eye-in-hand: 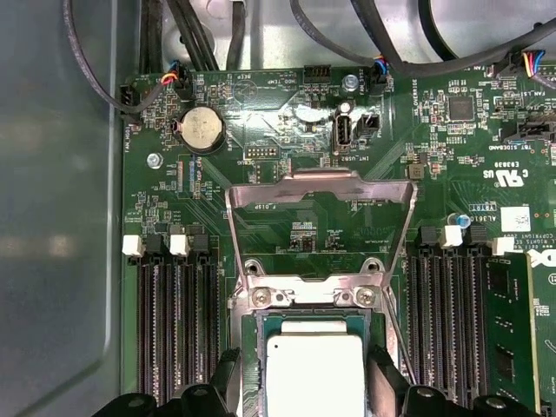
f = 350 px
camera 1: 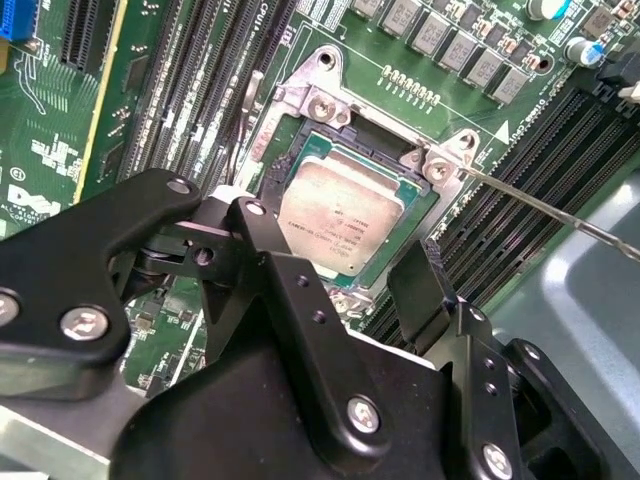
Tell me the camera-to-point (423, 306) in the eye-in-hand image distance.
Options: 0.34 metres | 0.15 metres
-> 0.15 metres
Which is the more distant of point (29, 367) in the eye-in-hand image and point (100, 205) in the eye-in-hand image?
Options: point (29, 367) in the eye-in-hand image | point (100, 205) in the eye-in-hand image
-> point (100, 205) in the eye-in-hand image
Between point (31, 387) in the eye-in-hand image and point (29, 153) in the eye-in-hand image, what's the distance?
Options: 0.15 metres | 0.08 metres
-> 0.08 metres
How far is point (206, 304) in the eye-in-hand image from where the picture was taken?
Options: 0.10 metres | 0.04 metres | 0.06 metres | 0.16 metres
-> 0.16 metres
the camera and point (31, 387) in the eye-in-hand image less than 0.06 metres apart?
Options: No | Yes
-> No
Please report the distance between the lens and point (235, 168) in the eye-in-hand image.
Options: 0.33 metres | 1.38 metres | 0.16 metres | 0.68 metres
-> 0.16 metres
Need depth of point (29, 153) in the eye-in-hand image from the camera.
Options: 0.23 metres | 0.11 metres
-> 0.11 metres
